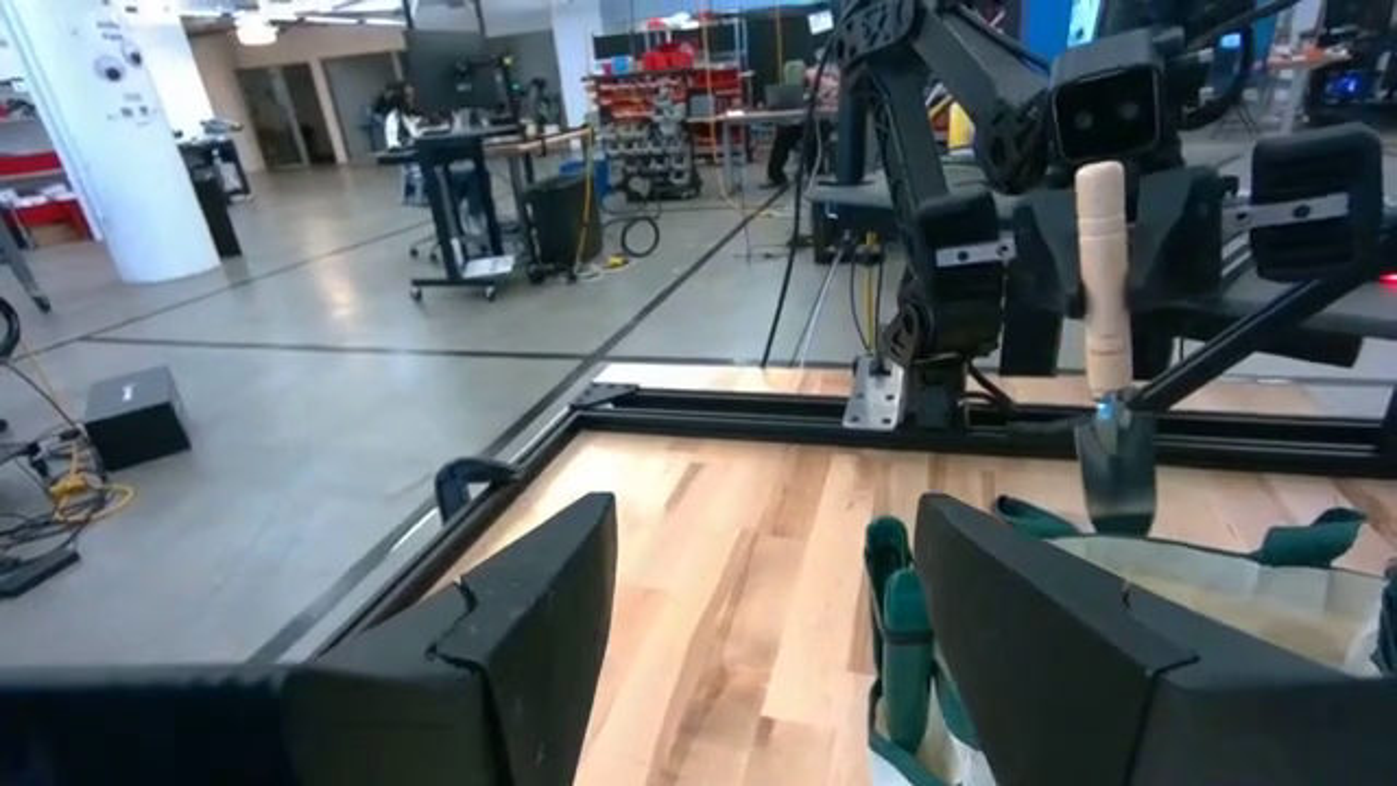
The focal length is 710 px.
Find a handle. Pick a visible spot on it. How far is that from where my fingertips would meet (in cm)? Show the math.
Where the fingertips would meet: at (770, 522), depth ≈ 11.0 cm
Handle: at (1103, 243), depth ≈ 28.2 cm
Forward = object depth - fingertip depth = 28.2 - 11.0 = 17.2 cm
Right of the fingertips ≈ 15.0 cm
Down from the fingertips ≈ -8.2 cm
Distance = sqrt(forward^2 + right^2 + down^2) = sqrt(17.2^2 + 15.0^2 + (-8.2)^2) = 24.3 cm
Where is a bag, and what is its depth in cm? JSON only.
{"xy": [1278, 592], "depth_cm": 29.9}
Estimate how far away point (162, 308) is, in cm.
466.6
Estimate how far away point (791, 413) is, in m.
0.740
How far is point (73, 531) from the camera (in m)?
2.320
